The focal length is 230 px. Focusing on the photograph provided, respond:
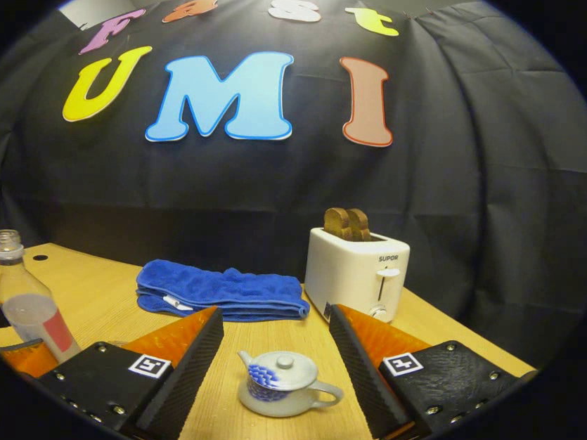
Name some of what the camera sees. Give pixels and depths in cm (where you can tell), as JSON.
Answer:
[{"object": "white toaster", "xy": [358, 270], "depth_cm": 30.0}, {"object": "bottle", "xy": [28, 299]}, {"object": "folded blue towel", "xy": [221, 292], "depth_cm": 37.2}]

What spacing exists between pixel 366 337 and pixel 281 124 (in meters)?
0.500

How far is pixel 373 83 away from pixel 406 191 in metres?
0.374

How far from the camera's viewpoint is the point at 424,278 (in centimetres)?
53.1

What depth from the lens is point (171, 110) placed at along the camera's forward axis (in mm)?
430

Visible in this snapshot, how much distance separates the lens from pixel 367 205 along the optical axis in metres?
0.548

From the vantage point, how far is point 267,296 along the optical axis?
37.1 cm

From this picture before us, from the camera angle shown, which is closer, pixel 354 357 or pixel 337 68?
pixel 354 357

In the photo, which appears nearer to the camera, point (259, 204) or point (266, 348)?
point (266, 348)

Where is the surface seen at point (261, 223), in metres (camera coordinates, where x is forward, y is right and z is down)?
(0.504, -0.071, 0.008)

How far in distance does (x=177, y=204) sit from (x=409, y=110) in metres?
0.721

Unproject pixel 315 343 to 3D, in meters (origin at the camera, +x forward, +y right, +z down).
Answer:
(0.281, 0.036, 0.204)

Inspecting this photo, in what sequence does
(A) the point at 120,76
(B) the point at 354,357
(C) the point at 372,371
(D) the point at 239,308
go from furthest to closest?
(A) the point at 120,76
(D) the point at 239,308
(B) the point at 354,357
(C) the point at 372,371

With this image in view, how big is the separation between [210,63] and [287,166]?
406 mm

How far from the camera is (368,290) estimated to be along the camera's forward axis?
302mm

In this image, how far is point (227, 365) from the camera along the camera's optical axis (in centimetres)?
20.9

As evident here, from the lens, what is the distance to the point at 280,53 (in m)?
0.466

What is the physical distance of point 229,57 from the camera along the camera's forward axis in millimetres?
446
